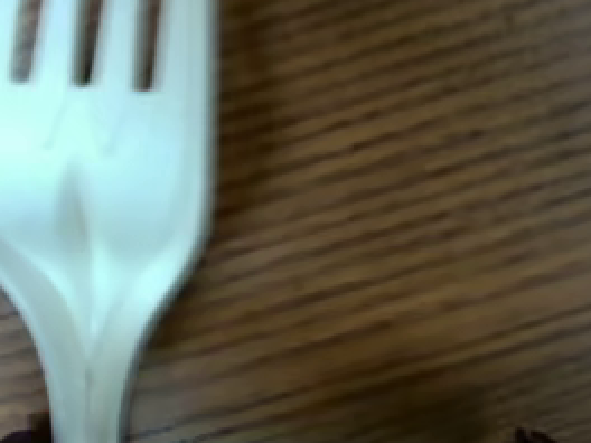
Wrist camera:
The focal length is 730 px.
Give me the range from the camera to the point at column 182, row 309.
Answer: About 9.5 centimeters from the camera.
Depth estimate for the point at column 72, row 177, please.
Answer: It's 8.3 centimeters away.
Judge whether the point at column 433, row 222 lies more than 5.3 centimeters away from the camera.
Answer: yes
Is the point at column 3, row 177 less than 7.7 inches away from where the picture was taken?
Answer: yes
